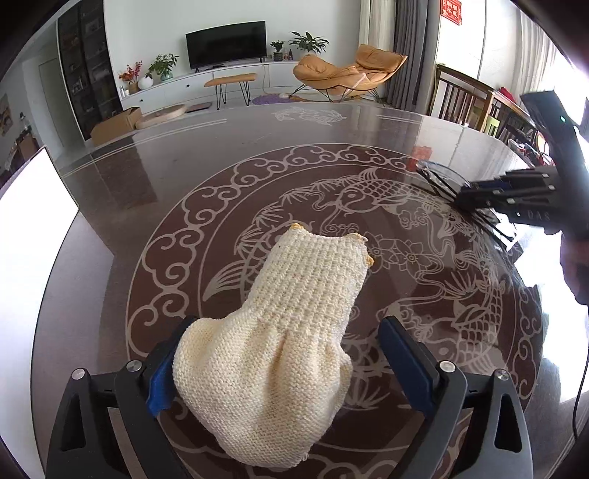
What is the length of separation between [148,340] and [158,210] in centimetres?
11.6

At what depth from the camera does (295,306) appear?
0.300 feet

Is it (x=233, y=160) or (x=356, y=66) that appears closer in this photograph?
(x=233, y=160)

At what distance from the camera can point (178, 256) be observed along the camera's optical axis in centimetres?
14.3

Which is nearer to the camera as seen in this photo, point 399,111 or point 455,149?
point 455,149

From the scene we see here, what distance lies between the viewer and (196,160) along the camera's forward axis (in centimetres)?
22.0

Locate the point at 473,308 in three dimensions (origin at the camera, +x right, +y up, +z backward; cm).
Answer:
(12.7, -3.6, -11.4)

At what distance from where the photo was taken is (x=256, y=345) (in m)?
0.08

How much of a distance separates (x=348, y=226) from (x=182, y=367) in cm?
13.4

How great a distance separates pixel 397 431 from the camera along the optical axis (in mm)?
78

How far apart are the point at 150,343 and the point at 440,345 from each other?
0.17 metres

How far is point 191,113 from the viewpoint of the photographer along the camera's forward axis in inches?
71.36

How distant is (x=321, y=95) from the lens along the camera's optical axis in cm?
170.3

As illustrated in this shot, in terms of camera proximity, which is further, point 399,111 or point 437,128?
point 399,111

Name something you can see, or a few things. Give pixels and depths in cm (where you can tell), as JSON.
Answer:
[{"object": "white container", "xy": [37, 206]}, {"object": "cream knitted glove", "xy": [295, 295], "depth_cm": 9.4}, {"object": "glasses", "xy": [438, 177]}, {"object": "dark glass table", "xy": [166, 155]}]

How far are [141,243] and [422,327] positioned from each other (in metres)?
0.20

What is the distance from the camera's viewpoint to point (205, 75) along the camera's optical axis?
177.1 cm

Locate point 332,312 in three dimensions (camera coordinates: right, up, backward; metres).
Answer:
(0.018, -0.023, -0.090)
